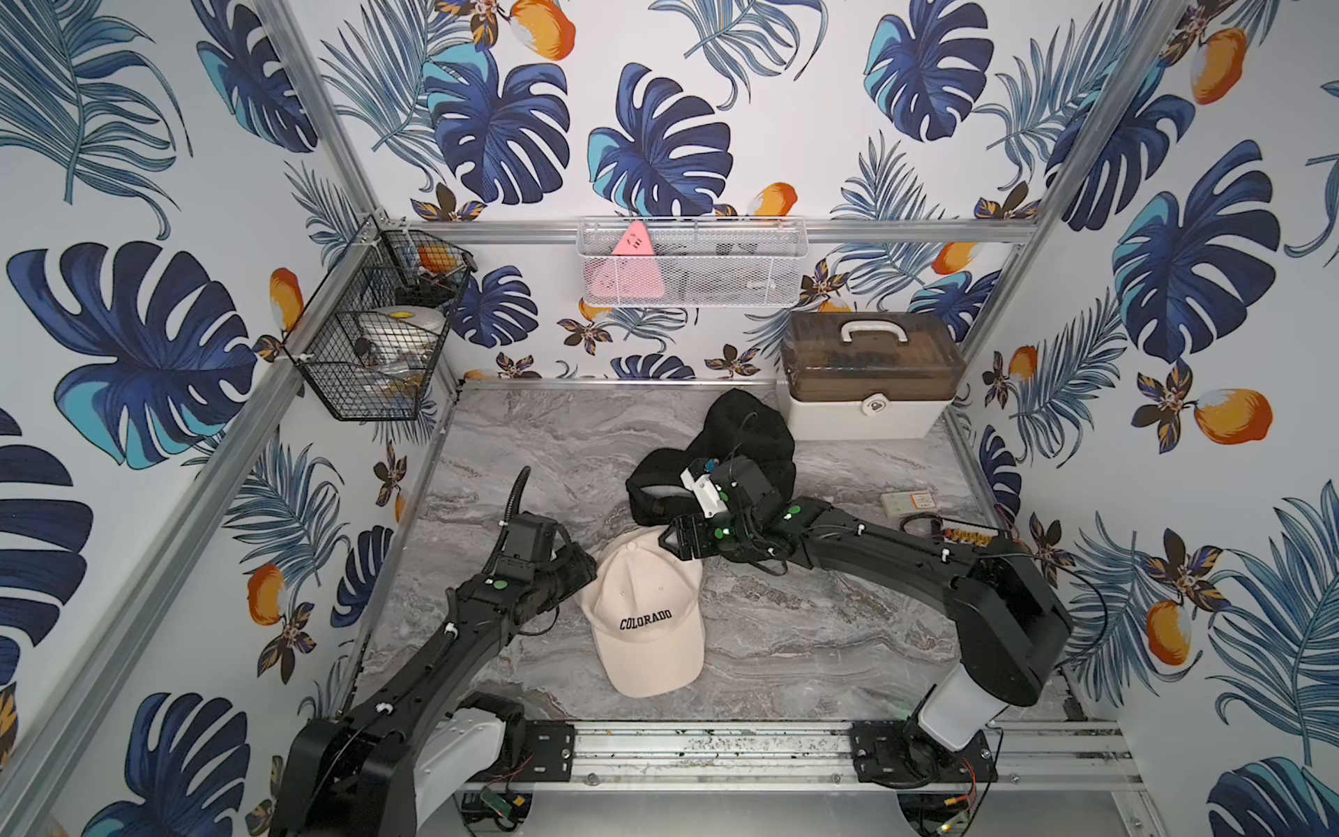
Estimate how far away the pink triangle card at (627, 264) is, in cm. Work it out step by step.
Edge pixels: (627, 229), (627, 298)
True size ≈ 11.6 cm
Size in pixels = 298 - 229 = 69 px
Focal length ≈ 520 px
Depth = focal length × true size / size in pixels = 520 × 11.6 / 69 = 87.4 cm
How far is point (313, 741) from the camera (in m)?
0.42
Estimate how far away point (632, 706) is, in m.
0.80
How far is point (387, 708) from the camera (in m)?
0.45
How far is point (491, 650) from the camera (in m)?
0.57
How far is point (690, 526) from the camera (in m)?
0.75
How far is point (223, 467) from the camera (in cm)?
60.0
